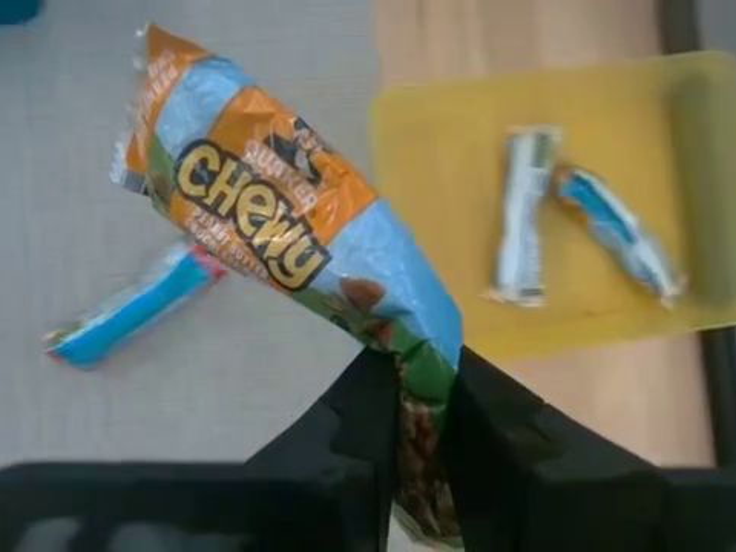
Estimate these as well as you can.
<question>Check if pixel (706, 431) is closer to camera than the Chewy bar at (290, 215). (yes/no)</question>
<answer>No.</answer>
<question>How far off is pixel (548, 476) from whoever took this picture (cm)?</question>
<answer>5.3 cm.</answer>
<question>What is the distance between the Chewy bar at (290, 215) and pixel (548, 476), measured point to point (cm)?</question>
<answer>5.6 cm.</answer>
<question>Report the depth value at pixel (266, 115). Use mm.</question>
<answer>87 mm.</answer>
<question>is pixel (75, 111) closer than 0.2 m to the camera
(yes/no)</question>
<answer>No.</answer>
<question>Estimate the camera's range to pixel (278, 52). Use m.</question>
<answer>0.368 m.</answer>
